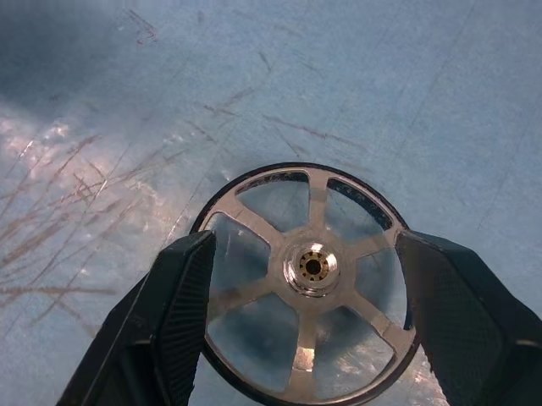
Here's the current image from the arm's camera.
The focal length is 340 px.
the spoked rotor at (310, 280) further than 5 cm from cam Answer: yes
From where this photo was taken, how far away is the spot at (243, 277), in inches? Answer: roughly 5.2 in
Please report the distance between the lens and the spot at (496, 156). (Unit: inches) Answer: roughly 5.7 in
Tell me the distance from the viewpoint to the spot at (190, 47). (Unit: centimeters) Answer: roughly 14.9 cm
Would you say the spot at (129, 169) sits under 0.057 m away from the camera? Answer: no
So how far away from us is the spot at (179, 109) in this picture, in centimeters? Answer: roughly 14.4 cm
